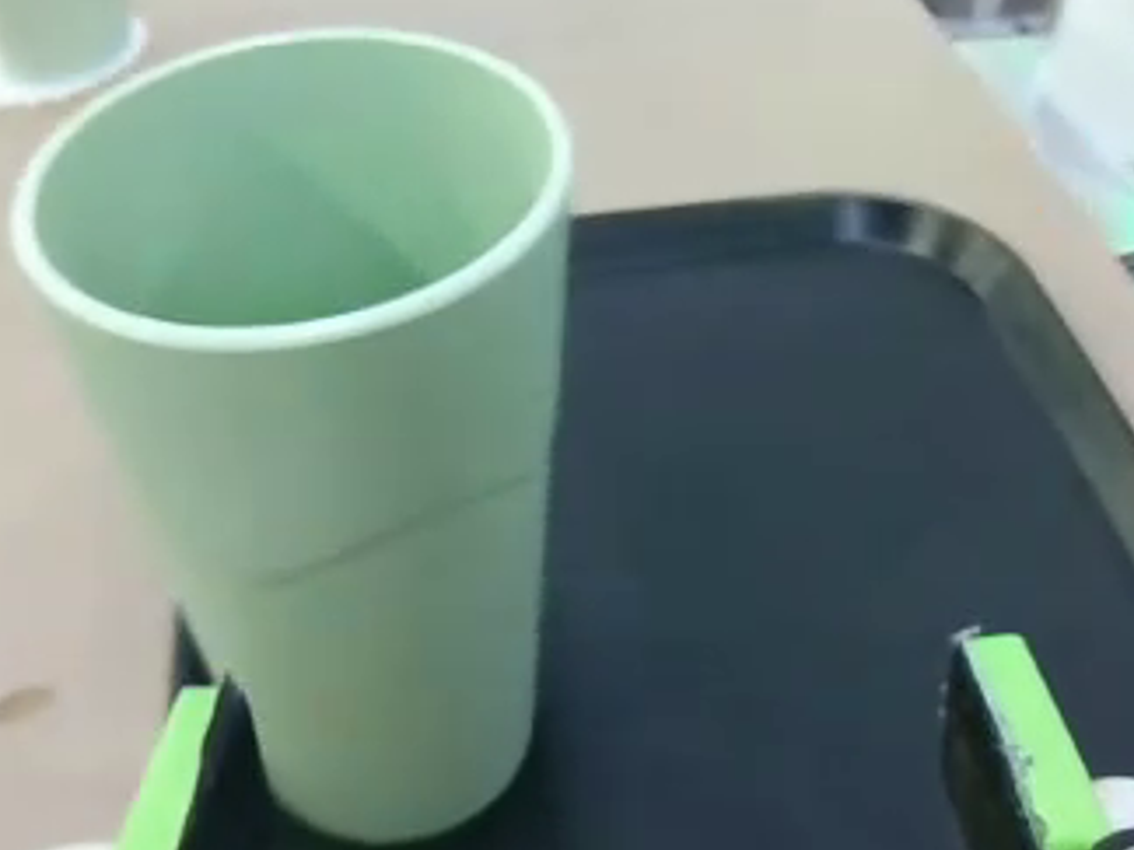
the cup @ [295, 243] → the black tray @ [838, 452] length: 18.2 cm.
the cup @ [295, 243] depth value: 24.4 cm.
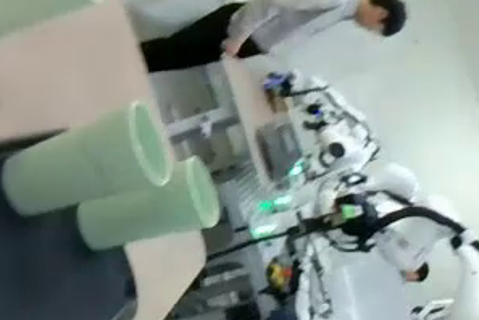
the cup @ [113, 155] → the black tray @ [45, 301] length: 17.9 cm.
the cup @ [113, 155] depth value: 53.2 cm.
